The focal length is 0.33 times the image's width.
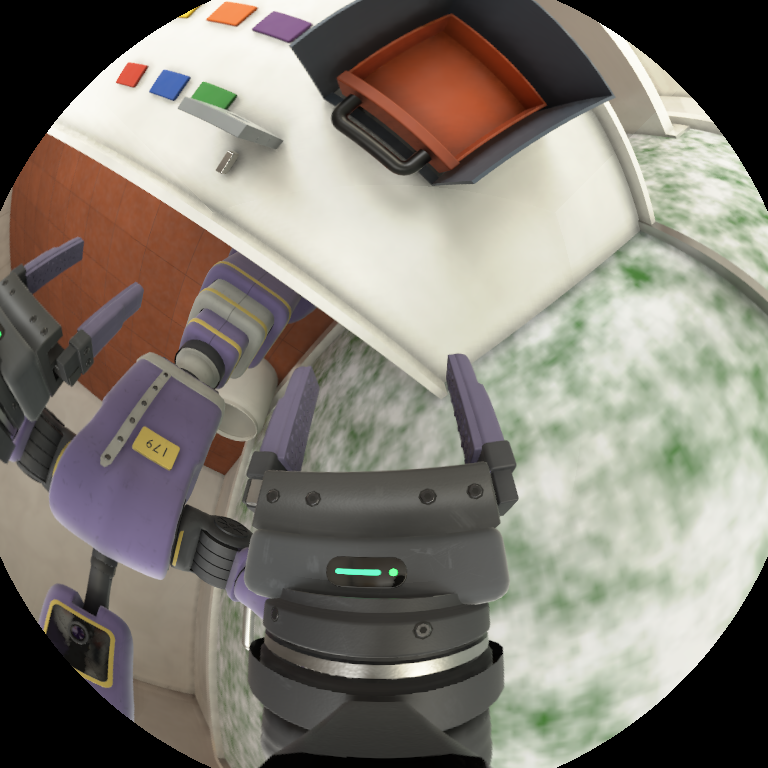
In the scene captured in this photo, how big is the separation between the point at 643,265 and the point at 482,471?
1.441ft

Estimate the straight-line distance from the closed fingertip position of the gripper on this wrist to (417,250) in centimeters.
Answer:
22.9

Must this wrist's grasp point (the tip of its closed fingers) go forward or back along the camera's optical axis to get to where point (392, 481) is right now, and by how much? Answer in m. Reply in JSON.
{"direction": "back", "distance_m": 0.064}

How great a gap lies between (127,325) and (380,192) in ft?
6.058

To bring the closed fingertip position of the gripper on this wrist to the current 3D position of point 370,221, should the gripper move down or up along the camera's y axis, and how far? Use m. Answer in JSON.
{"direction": "up", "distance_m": 0.187}

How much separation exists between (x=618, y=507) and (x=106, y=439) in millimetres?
574

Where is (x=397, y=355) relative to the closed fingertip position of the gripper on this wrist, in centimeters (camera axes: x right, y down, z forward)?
(2.1, -3.5, 23.2)

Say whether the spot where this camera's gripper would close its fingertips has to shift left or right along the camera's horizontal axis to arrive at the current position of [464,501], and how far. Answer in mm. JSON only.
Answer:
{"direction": "right", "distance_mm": 23}

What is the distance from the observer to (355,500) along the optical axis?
0.063 metres

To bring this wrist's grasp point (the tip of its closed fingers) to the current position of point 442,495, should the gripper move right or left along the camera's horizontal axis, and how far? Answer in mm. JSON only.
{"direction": "right", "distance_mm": 18}

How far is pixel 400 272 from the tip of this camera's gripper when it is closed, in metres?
0.225

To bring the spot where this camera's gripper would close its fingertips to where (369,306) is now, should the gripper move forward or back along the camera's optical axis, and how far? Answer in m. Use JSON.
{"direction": "forward", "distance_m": 0.209}

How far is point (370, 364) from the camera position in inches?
27.88

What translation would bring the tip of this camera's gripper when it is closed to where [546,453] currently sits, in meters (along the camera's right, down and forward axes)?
(0.190, 0.087, 0.114)

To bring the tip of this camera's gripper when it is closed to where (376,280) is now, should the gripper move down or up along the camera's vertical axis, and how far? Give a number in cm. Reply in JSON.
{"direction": "up", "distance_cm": 12.9}

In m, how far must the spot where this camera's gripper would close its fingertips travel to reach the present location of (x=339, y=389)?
0.669

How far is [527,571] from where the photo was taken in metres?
0.184

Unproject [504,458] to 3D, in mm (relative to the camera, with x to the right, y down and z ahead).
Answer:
(40, 25, 75)

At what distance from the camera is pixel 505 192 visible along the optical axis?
226 millimetres

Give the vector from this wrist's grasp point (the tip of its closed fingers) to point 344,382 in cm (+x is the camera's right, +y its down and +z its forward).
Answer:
(-12.1, 0.2, 65.2)
